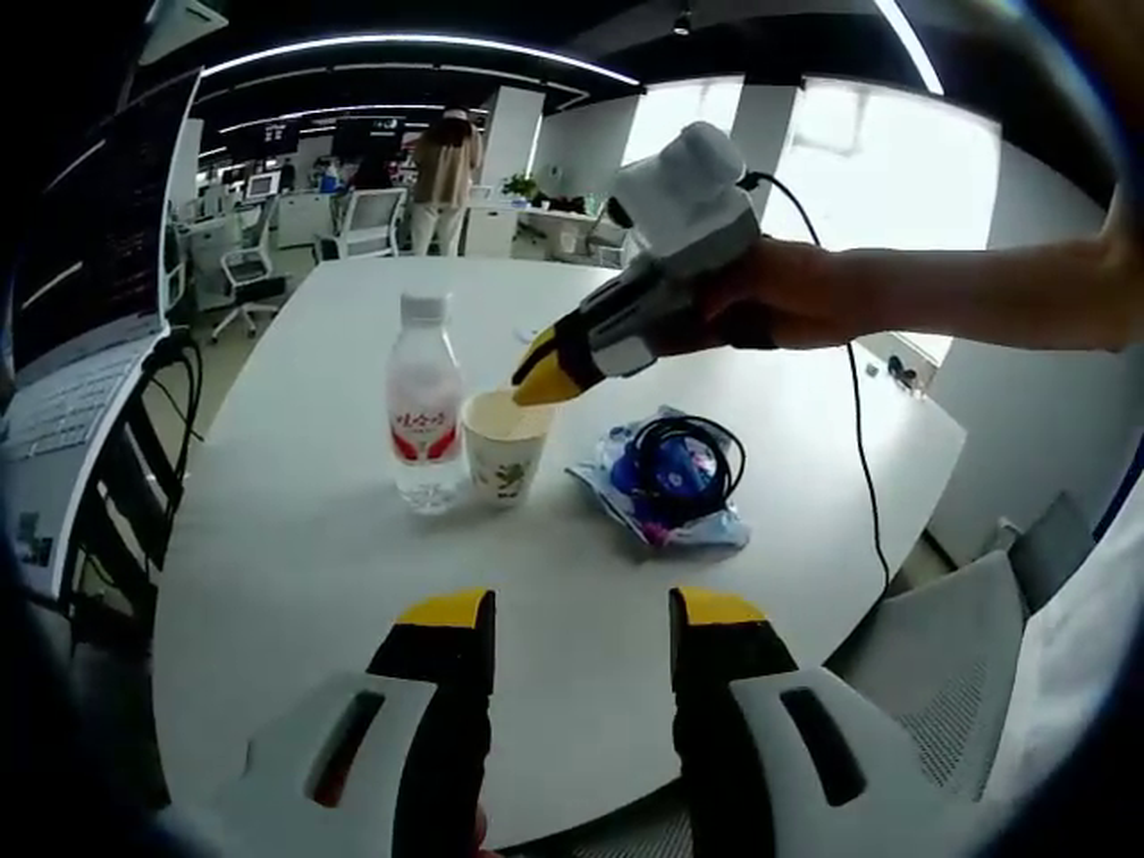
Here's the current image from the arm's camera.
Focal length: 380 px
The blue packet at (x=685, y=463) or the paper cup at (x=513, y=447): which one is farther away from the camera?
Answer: the blue packet
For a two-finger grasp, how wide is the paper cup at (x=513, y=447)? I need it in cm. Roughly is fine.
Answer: 6 cm
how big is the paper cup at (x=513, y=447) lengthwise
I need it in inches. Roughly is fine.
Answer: 3 in
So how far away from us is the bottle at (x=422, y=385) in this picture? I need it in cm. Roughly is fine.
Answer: 21 cm
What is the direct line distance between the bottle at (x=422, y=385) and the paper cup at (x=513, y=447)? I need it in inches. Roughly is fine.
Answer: 3 in
